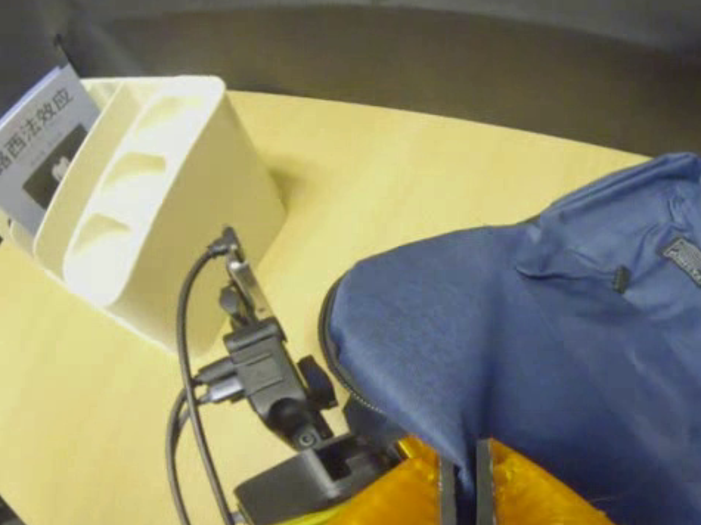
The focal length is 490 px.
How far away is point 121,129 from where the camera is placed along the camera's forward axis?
0.47 metres

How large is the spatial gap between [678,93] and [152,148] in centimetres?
45.5

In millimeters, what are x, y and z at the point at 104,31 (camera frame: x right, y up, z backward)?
(-395, 386, -587)

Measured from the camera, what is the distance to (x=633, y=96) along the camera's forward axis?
35.8 centimetres

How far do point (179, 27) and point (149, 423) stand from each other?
0.57 meters

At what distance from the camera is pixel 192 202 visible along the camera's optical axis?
14.59 inches

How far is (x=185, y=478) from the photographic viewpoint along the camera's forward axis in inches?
15.36

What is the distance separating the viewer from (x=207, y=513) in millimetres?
365

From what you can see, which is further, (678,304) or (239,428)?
(239,428)

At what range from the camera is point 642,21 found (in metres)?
0.29

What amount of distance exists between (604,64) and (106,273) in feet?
1.56

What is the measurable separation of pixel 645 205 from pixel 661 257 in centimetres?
5.0

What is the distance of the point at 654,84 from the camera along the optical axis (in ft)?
1.09

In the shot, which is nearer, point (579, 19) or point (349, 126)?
point (579, 19)

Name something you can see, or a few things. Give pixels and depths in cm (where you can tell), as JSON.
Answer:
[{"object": "wooden counter", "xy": [42, 412]}, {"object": "blue schoolbag", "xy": [619, 338]}, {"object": "cream bookshelf", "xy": [152, 198], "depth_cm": 33.9}]

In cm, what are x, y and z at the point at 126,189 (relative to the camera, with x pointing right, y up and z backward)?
(-20.4, 7.4, -40.1)

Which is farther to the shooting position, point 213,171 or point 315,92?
point 315,92

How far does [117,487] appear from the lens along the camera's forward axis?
40.6cm
